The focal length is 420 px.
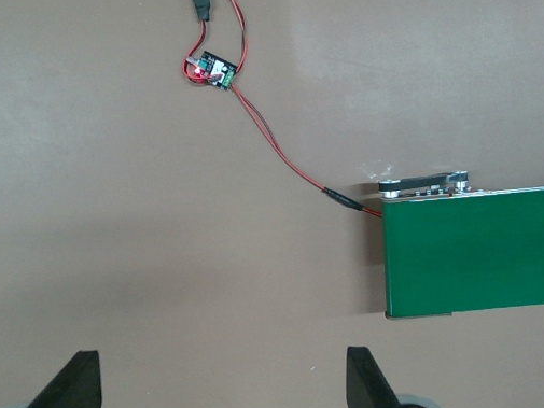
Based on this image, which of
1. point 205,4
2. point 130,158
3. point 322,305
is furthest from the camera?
point 322,305

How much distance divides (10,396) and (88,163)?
1.256 feet

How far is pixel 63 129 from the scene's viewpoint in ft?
1.824

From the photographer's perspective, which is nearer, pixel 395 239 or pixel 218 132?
pixel 395 239

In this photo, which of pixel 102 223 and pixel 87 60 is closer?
pixel 87 60

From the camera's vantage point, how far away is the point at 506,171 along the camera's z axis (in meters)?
0.587

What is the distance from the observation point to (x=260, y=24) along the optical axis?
0.544 m

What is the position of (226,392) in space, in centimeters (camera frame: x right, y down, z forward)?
(-6.8, 28.4, 62.6)

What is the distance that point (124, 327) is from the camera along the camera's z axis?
1.980 ft

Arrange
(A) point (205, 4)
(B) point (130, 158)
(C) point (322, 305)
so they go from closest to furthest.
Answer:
(A) point (205, 4) → (B) point (130, 158) → (C) point (322, 305)

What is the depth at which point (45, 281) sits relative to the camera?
1.930ft

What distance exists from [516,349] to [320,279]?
1.022 feet

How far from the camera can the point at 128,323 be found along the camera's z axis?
23.72 inches

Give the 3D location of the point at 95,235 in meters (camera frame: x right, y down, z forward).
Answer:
(-0.251, 0.044, 0.580)

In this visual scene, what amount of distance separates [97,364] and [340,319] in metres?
0.499

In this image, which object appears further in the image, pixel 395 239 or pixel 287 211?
pixel 287 211

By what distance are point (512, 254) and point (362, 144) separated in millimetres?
232

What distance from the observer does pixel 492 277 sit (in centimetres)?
53.6

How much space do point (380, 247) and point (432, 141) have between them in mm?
161

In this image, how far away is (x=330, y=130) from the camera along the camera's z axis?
57.0 cm

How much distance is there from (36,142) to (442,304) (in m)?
0.581

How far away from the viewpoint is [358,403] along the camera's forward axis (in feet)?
0.444

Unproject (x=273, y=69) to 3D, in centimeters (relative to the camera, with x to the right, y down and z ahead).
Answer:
(0.1, -17.9, 55.4)
